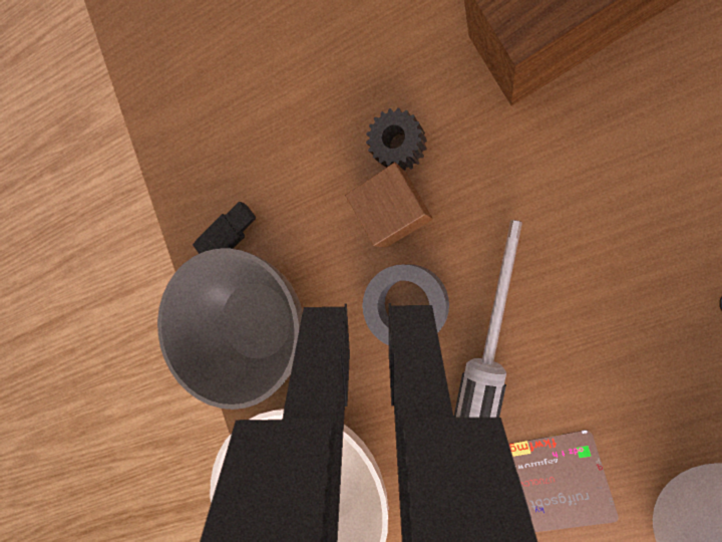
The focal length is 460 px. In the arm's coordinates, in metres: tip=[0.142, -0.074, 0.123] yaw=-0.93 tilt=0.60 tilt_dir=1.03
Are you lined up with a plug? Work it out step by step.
Plug: at (226, 229)
Where the gripper would land if lowered straight down: (424, 297)
Offset right in the picture ≈ -0.136 m
Offset up in the picture ≈ 0.049 m
Picture right, in the arm's axes = (cos(yaw), sin(yaw)) = (cos(-0.93), sin(-0.93)) = (0.598, -0.802)
Picture up, in the arm's axes = (-sin(yaw), cos(yaw)) = (0.802, 0.598)
Move = offset right × picture right + offset up × picture up = -0.136 × (0.598, -0.802) + 0.049 × (0.802, 0.598) = (-0.042, 0.138) m
New position = tip + move = (0.142, -0.074) + (-0.042, 0.138) = (0.100, 0.064) m
Length of the move = √((-0.042)² + 0.138²) = 0.144 m
Lined up (within 0.02 m)? 0.144 ≥ 0.02, so no
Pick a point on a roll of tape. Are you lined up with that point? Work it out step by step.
Roll of tape: at (381, 290)
Where the gripper would land if lowered straight down: (424, 297)
Offset right in the picture ≈ -0.024 m
Offset up in the picture ≈ 0.007 m
Picture right, in the arm's axes = (cos(yaw), sin(yaw)) = (cos(-0.93), sin(-0.93)) = (0.598, -0.802)
Picture up, in the arm's axes = (-sin(yaw), cos(yaw)) = (0.802, 0.598)
Move = offset right × picture right + offset up × picture up = -0.024 × (0.598, -0.802) + 0.007 × (0.802, 0.598) = (-0.009, 0.023) m
New position = tip + move = (0.142, -0.074) + (-0.009, 0.023) = (0.133, -0.051) m
Length of the move = √((-0.009)² + 0.023²) = 0.025 m
Lined up (within 0.02 m)? 0.025 ≥ 0.02, so no
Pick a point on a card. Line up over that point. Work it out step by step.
Card: at (564, 481)
Where the gripper would land if lowered straight down: (424, 297)
Offset right in the picture ≈ 0.081 m
Offset up in the picture ≈ -0.108 m
Picture right, in the arm's axes = (cos(yaw), sin(yaw)) = (cos(-0.93), sin(-0.93)) = (0.598, -0.802)
Picture up, in the arm's axes = (-sin(yaw), cos(yaw)) = (0.802, 0.598)
Move = offset right × picture right + offset up × picture up = 0.081 × (0.598, -0.802) + (-0.108) × (0.802, 0.598) = (-0.038, -0.130) m
New position = tip + move = (0.142, -0.074) + (-0.038, -0.130) = (0.104, -0.204) m
Length of the move = √((-0.038)² + (-0.130)²) = 0.135 m
Lined up before the move (within 0.02 m)? 0.135 ≥ 0.02, so no
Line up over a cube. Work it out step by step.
Cube: at (388, 206)
Where the gripper would land if lowered straight down: (424, 297)
Offset right in the picture ≈ -0.015 m
Offset up in the picture ≈ 0.056 m
Picture right, in the arm's axes = (cos(yaw), sin(yaw)) = (cos(-0.93), sin(-0.93)) = (0.598, -0.802)
Picture up, in the arm's axes = (-sin(yaw), cos(yaw)) = (0.802, 0.598)
Move = offset right × picture right + offset up × picture up = -0.015 × (0.598, -0.802) + 0.056 × (0.802, 0.598) = (0.036, 0.046) m
New position = tip + move = (0.142, -0.074) + (0.036, 0.046) = (0.178, -0.028) m
Length of the move = √(0.036² + 0.046²) = 0.058 m
Lined up before the move (within 0.02 m)? 0.058 ≥ 0.02, so no
